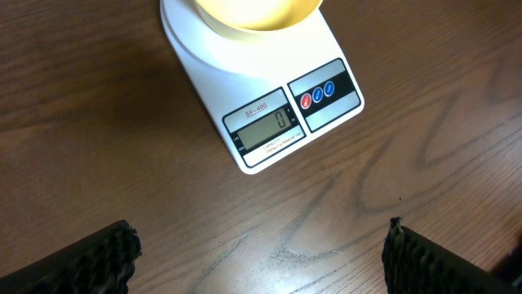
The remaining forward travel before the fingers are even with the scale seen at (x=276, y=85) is nineteen centimetres.
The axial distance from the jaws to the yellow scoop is nineteen centimetres.
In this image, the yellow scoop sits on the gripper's left.
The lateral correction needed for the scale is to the right.
